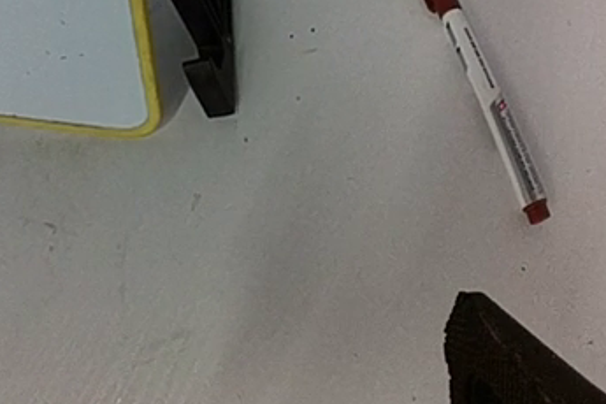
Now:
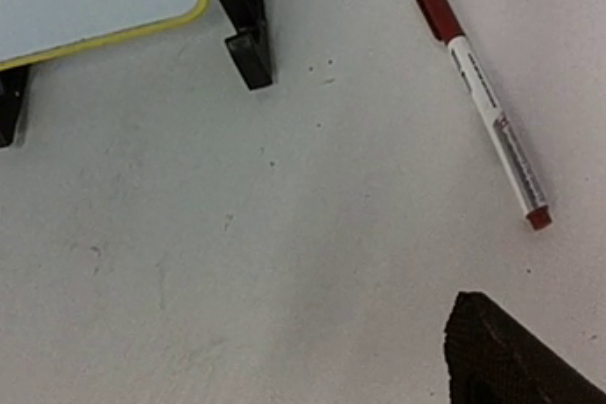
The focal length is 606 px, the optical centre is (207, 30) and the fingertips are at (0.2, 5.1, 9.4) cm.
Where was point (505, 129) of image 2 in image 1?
[502, 112]
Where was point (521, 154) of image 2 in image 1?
[520, 141]
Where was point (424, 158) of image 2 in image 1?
[413, 140]
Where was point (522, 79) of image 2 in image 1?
[521, 60]
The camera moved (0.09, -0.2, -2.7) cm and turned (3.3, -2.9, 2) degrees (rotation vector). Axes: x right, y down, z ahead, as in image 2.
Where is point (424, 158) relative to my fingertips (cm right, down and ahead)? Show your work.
Same point in image 1: (413, 140)
Lens distortion: too large to triangulate
Depth ~ 26.3 cm
Right of the camera ~ 10.0 cm
Down from the camera ~ 5.9 cm
From the fingertips = (right, down, depth) - fingertips = (10.0, 5.9, 26.3) - (0.2, 5.1, 9.4) = (9.8, 0.8, 16.9) cm
Would the fingertips close on that exact spot? no
